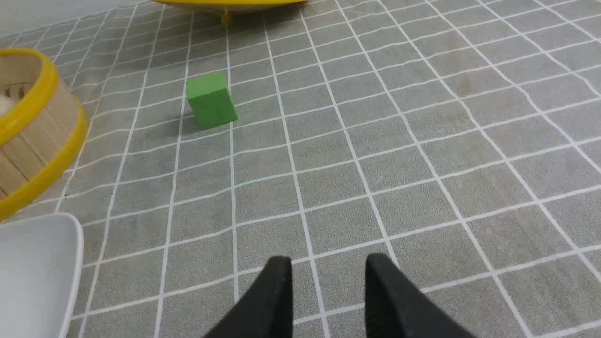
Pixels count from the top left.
From the lens, pixel (238, 187) is about 329 mm away.
Subtracting the depth of pixel (515, 273) from that of pixel (444, 26) gives 220 mm.
In camera coordinates, pixel (539, 52) has a depth of 387 mm.
The straight-line distance between pixel (238, 187) and pixel (515, 273) is 198 mm.
Of pixel (105, 189) and pixel (442, 218), the one with the larger depth is pixel (105, 189).
The camera sees pixel (453, 312) at a depth of 225 mm.
The segment joining pixel (453, 312) and pixel (539, 52) has a length of 278 mm.
